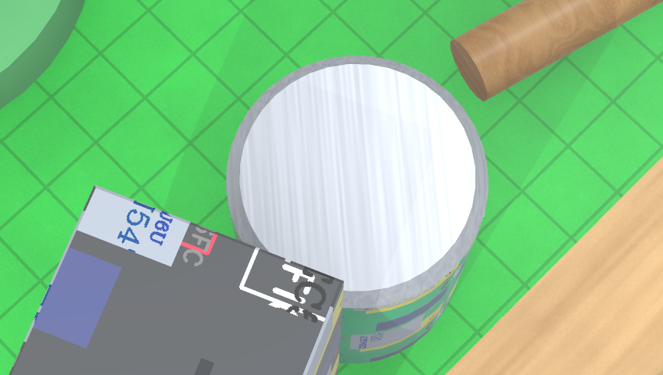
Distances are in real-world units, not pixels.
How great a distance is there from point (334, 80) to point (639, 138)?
156 millimetres

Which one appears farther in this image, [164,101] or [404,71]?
[164,101]

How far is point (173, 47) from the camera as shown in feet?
1.794

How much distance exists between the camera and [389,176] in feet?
1.379

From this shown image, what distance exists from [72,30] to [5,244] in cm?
8.1

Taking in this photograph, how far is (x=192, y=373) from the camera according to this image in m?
0.361

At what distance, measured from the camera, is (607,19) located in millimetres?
529

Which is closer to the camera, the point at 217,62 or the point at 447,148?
the point at 447,148

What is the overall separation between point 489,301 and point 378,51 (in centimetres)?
9.9

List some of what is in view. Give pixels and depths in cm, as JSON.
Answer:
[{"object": "can", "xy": [363, 191], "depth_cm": 41.9}]

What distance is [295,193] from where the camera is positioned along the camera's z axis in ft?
1.374

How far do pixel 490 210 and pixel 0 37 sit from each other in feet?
0.589

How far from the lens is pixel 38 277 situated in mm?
524

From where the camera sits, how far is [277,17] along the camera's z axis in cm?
55.0

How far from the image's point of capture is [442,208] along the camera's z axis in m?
0.418

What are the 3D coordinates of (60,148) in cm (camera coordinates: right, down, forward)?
(-9.7, -1.4, 53.7)

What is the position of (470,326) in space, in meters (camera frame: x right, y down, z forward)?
(0.048, 0.048, 0.521)

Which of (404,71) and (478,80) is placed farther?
(478,80)
